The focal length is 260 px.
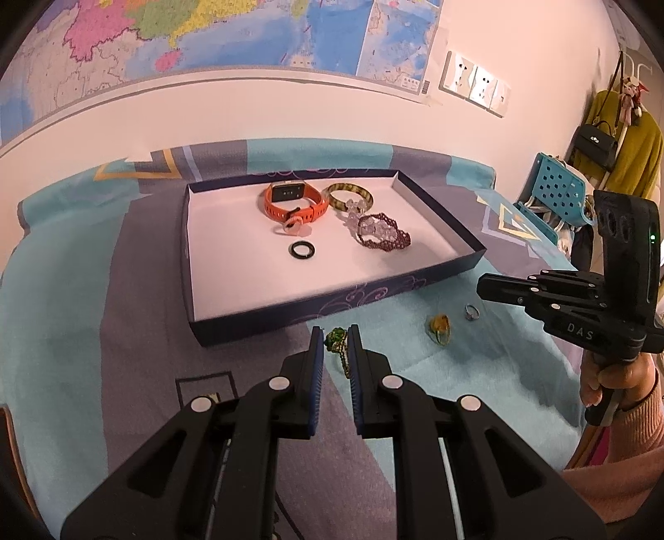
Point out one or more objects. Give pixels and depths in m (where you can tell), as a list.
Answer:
- amber-yellow trinket [439, 328]: 0.195 m
- green-gold bangle [349, 195]
- small silver ring [472, 312]
- purple beaded bracelet [384, 237]
- dark blue box tray [332, 308]: 0.188 m
- orange smartwatch [293, 204]

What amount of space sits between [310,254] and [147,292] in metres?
0.151

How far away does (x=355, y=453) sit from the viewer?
12.5cm

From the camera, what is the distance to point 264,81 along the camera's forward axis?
276mm

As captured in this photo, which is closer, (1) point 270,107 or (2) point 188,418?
(2) point 188,418

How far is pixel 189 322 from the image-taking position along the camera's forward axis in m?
0.133

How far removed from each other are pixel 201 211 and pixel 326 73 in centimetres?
26.7

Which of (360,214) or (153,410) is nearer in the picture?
(153,410)

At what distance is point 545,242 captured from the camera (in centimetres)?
38.7

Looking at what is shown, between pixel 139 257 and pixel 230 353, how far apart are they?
139mm

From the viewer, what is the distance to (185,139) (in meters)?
0.283

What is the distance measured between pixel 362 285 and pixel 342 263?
60 millimetres

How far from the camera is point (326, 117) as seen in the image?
35.1 cm

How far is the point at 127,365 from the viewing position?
0.126 metres

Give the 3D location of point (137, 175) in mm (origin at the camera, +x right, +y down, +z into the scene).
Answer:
(-276, -131, 264)

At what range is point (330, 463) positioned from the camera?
11.8 cm

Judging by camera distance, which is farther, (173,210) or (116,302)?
(173,210)

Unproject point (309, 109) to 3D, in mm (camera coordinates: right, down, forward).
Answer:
(-36, -240, 332)
